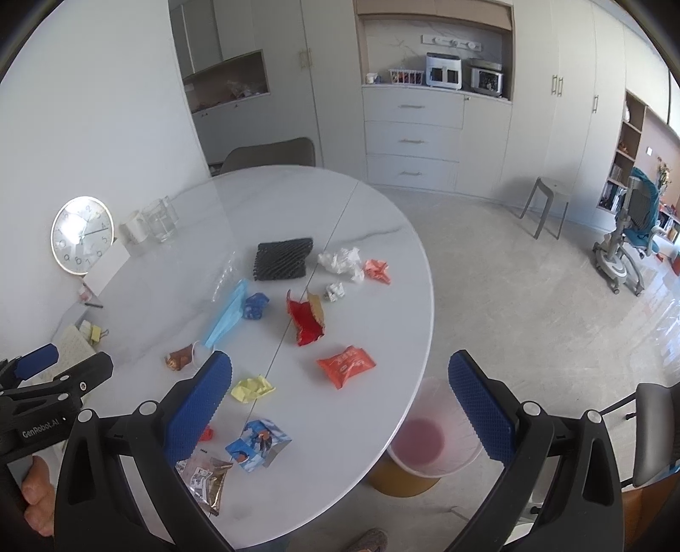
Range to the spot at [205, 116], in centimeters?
204.4
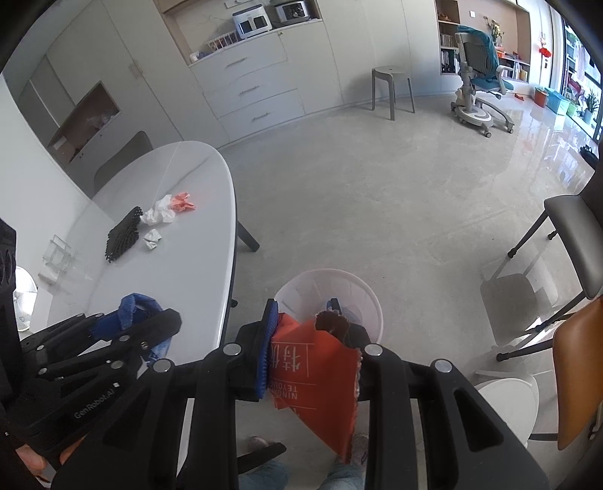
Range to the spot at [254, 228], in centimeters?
139.8
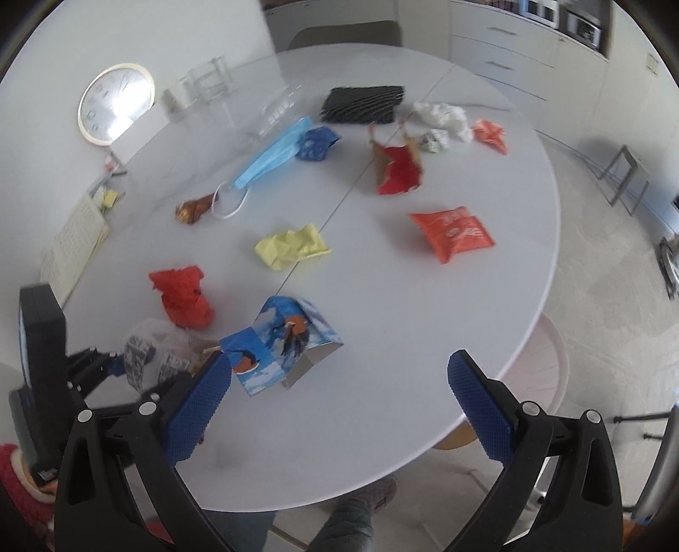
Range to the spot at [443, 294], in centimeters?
21.2
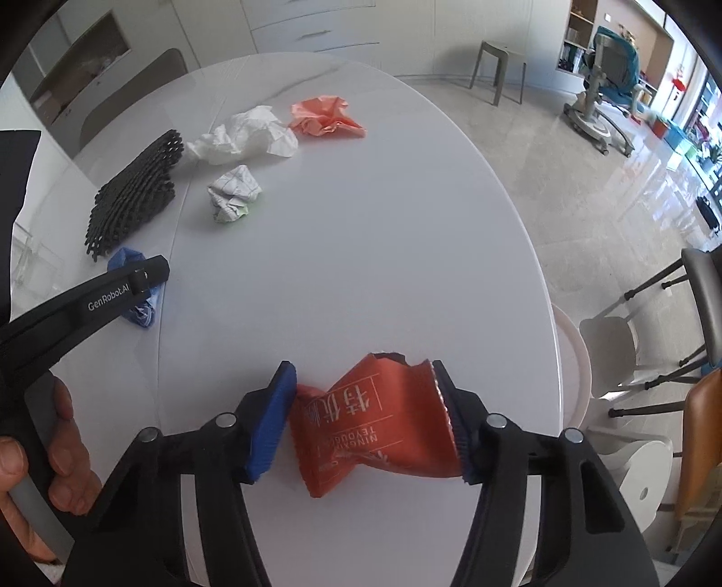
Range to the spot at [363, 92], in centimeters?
22.7
